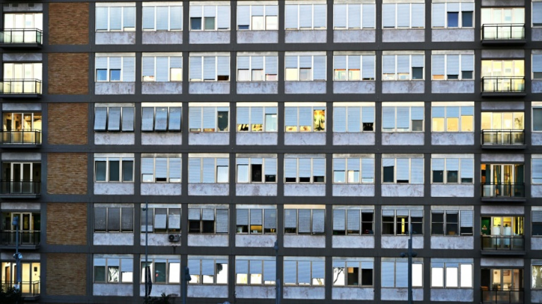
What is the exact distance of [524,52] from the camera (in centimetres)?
3522

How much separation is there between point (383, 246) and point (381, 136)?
6860 mm

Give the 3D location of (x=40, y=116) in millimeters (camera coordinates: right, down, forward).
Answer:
(-14891, -2319, 36812)

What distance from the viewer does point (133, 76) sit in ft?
120

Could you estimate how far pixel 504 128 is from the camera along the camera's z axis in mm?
35375

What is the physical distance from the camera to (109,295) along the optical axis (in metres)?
36.4

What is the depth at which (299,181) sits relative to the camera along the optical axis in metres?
36.0

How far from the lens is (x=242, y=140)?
36.2 metres

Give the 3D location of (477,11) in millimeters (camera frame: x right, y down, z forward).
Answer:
(12834, -8769, 35500)

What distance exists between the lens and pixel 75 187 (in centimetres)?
3656

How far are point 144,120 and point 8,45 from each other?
32.3ft

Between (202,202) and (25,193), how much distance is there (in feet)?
37.1

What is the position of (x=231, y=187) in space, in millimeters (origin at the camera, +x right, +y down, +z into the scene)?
(-2475, 2240, 36125)

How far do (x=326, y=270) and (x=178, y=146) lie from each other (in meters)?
12.2

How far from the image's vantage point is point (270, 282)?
1416 inches

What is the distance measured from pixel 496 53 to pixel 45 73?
28470mm

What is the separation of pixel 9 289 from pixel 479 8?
32.7 m

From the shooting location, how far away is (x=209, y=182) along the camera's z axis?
36281mm
